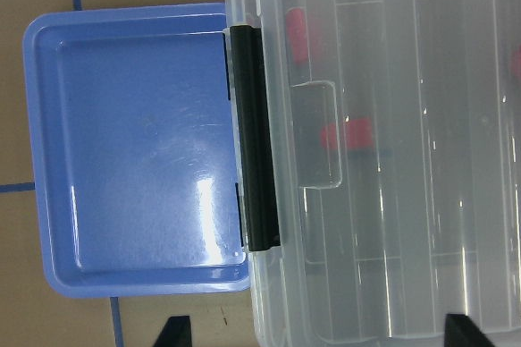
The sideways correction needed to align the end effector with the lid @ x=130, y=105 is 8.1 inches to the left.
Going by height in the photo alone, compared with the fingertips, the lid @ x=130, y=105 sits higher.
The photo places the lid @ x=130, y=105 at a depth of 19.8 inches.
